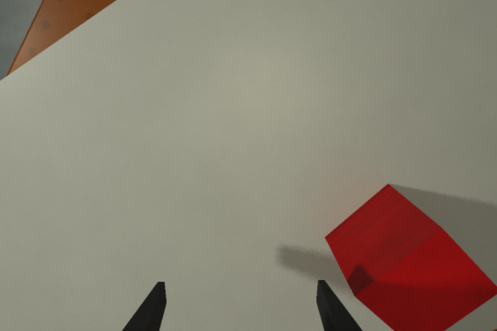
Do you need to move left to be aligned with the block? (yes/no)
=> No
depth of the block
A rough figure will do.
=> About 16cm
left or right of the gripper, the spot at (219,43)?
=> Left
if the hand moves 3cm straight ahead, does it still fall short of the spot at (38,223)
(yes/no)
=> Yes
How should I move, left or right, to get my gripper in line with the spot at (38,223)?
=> Left
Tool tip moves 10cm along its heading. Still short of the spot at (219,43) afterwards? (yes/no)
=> No
